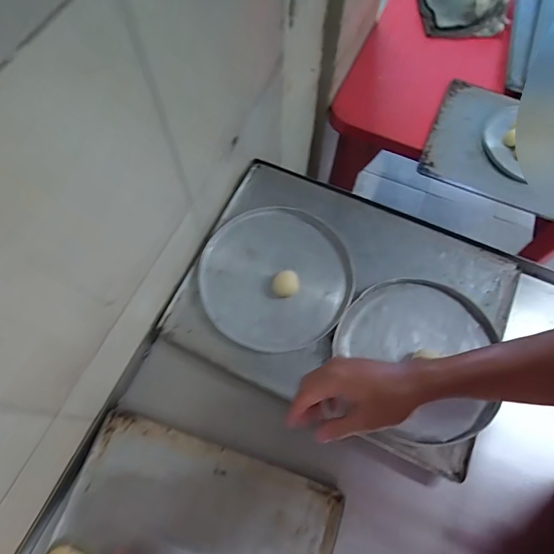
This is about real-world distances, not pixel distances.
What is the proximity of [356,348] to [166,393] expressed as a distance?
0.28m

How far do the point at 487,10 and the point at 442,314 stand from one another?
0.94 meters

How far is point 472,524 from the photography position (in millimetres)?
505

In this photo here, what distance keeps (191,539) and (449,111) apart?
1.02m

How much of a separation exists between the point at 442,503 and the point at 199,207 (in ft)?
1.67

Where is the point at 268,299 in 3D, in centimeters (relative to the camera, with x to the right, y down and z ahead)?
(-1.2, 3.4, 58.6)

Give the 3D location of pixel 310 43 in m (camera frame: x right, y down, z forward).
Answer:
(0.063, -0.444, 0.752)

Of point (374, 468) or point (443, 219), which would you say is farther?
point (443, 219)

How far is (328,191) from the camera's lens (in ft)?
2.13

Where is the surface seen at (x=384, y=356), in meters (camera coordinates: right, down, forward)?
(0.153, 0.112, 0.558)

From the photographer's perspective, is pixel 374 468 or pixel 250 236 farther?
pixel 250 236

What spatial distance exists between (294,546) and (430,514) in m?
0.18

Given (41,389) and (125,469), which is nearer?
(41,389)

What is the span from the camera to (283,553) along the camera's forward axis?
18.92 inches

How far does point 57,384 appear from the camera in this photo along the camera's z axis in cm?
40.7

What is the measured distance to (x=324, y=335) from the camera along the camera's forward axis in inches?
22.24

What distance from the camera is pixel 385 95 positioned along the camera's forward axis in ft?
4.14

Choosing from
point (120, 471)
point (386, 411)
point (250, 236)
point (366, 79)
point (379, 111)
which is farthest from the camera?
point (379, 111)

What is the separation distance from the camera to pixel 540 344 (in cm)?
40.6

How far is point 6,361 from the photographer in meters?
0.33

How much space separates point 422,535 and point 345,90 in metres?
1.21

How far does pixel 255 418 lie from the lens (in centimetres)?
54.6

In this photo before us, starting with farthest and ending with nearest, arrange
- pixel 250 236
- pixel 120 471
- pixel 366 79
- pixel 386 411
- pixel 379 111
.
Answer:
pixel 379 111 > pixel 366 79 > pixel 250 236 > pixel 120 471 > pixel 386 411
